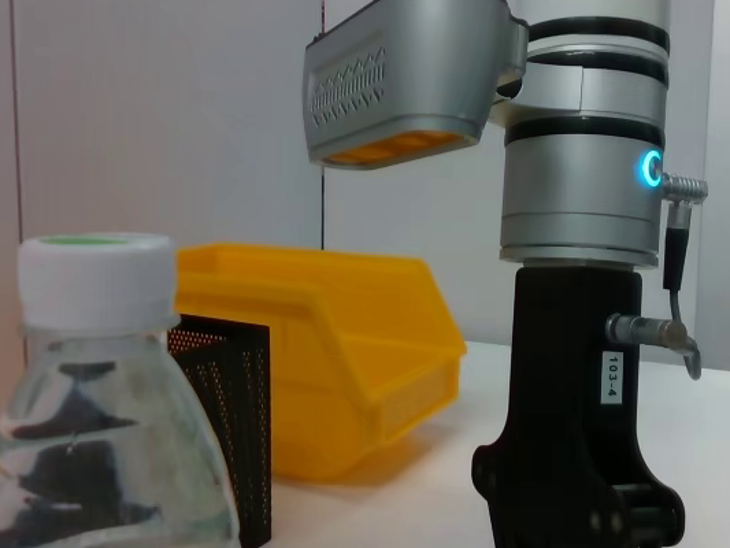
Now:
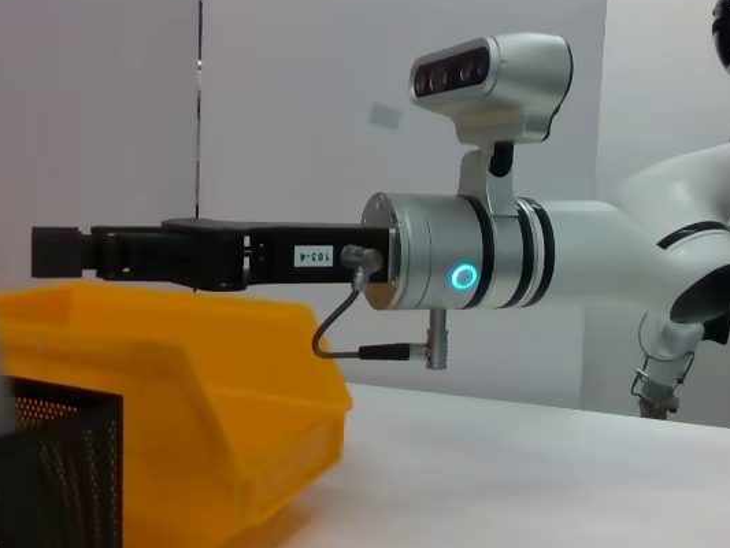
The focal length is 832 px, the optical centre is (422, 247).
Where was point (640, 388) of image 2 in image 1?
out of view
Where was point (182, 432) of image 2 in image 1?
[317, 364]
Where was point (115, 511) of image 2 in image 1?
[264, 424]
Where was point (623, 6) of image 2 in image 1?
out of view
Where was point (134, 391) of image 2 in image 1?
[277, 327]
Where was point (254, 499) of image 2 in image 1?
[379, 424]
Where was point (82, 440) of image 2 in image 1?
[236, 361]
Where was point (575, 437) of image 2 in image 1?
[685, 389]
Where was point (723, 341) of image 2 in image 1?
out of view
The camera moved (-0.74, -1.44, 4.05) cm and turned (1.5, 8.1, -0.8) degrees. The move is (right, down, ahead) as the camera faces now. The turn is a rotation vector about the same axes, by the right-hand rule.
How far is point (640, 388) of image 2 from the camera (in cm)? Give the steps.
In image 1: out of view, so can't triangulate
Depth ~ 200.4 cm
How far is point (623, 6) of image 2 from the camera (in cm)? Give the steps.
In image 1: out of view, so can't triangulate
Depth ~ 248.2 cm
